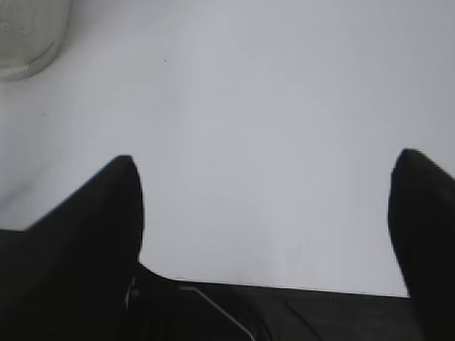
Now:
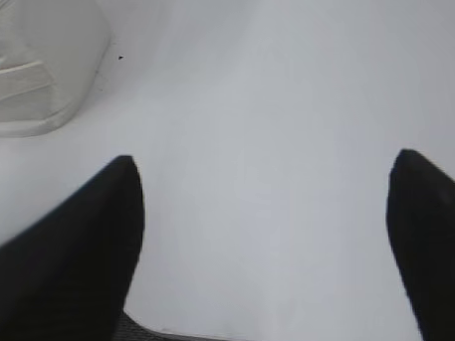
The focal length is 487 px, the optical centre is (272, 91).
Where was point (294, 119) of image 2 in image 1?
[296, 52]
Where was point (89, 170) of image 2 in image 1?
[83, 118]
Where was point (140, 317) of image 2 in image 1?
[155, 266]
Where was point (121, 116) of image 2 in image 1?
[108, 54]
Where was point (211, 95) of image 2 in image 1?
[204, 25]
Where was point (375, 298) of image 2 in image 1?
[378, 244]
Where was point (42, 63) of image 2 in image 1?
[5, 21]
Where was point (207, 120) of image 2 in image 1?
[202, 56]
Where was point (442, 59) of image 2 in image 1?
out of view
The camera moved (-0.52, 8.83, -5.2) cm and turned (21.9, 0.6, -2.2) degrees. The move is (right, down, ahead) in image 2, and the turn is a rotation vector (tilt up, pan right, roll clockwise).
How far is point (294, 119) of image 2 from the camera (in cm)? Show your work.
Match in image 1: (296, 52)
Lens distortion: small
With the camera's turn undone = (296, 52) rotated by (-21.9, -0.6, 2.2) degrees = (290, 244)
Shift in y = 244 - 119 = 125 px
Pixels from centre = 244 - 91 = 153 px
Depth = (focal length · move down - pixels from centre · move ahead) / shift = (487 · 8.83 - 153 · (-5.2)) / 125 = (4300.21 - (-795.6)) / 125 = 5095.81 / 125 = 40.8 cm
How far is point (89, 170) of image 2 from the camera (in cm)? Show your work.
Match in image 1: (83, 118)
Lens distortion: small
With the camera's turn undone = (83, 118) rotated by (-21.9, -0.6, 2.2) degrees = (53, 311)
Shift in y = 311 - 170 = 141 px
Pixels from centre = 311 - 91 = 220 px
Depth = (focal length · move down - pixels from centre · move ahead) / shift = (487 · 8.83 - 220 · (-5.2)) / 141 = (4300.21 - (-1144)) / 141 = 5444.21 / 141 = 38.6 cm
